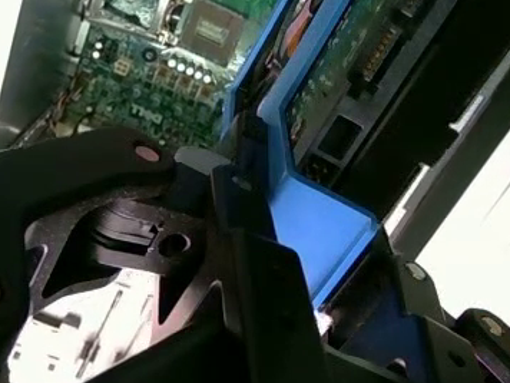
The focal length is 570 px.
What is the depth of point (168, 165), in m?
0.110
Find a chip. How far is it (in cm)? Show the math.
Location: (212, 27)
Endpoints: (186, 20), (238, 42)
Size in pixels = √((238 - 186)² + (42 - 20)²) = 56 px
Physical size ≈ 4.2 cm
Depth = focal length × physical size / size in pixels = 570 × 4.2 / 56 = 42.8 cm
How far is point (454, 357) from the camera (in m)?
0.098
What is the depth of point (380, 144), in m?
0.132
